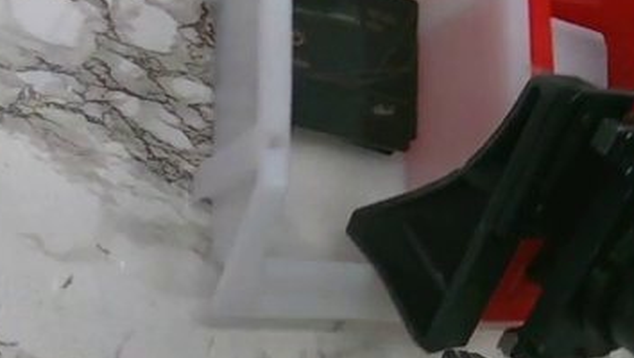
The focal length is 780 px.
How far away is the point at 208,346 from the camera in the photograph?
321 mm

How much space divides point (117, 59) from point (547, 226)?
0.188m

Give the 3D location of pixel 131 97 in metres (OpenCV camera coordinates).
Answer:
(-0.080, -0.034, 0.332)

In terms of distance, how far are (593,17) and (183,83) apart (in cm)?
21.0

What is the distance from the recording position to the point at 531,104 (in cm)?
24.3

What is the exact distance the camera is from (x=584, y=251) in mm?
248

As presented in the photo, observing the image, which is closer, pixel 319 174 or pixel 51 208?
pixel 51 208

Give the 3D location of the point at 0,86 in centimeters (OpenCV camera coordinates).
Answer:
(-12.7, -3.7, 30.6)

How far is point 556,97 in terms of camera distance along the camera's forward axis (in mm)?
233

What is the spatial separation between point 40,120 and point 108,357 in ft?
0.327

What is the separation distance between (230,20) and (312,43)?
4.1 centimetres

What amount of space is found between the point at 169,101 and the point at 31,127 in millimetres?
61

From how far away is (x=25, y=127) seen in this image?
1.007ft

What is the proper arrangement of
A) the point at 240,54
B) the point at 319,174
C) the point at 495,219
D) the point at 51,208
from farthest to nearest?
the point at 319,174
the point at 240,54
the point at 51,208
the point at 495,219

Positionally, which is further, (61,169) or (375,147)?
(375,147)

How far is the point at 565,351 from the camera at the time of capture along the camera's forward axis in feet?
0.887

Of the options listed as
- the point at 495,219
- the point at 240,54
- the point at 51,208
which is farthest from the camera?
the point at 240,54

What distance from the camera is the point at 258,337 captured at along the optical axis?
33.3 cm

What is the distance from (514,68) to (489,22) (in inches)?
1.09

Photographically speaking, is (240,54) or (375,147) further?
(375,147)

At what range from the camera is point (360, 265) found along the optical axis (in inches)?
12.78

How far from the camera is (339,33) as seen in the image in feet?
1.219

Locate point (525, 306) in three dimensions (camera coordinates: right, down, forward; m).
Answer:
(0.074, 0.046, 0.280)
